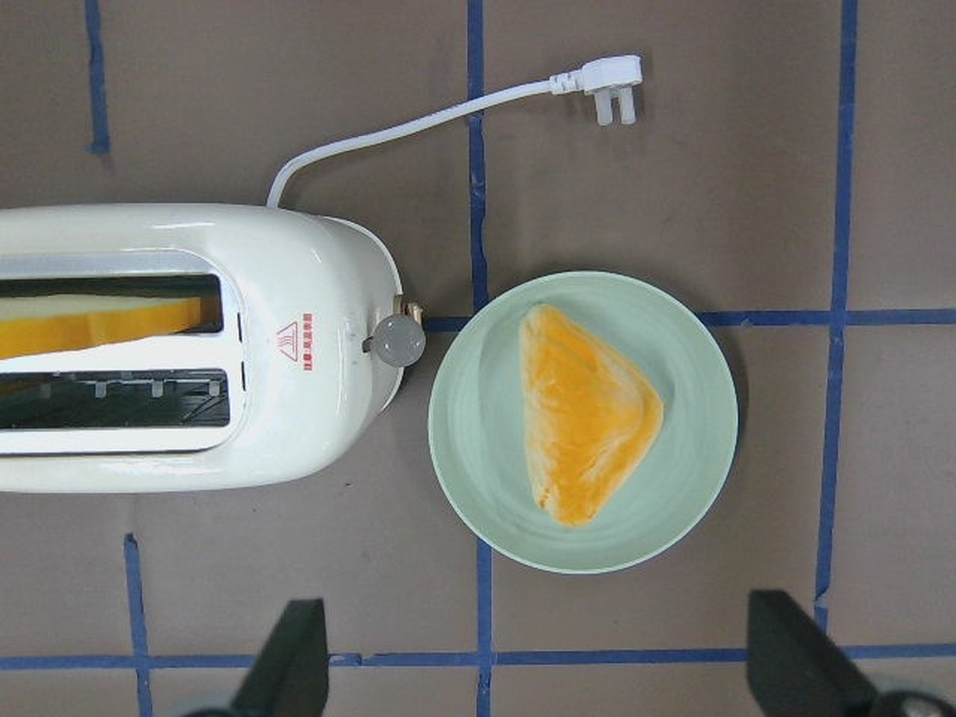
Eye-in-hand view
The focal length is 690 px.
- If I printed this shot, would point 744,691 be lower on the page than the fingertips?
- yes
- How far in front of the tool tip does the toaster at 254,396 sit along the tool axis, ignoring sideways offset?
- around 15.0 centimetres
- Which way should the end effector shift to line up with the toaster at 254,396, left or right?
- left
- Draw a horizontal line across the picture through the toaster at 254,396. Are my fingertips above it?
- no
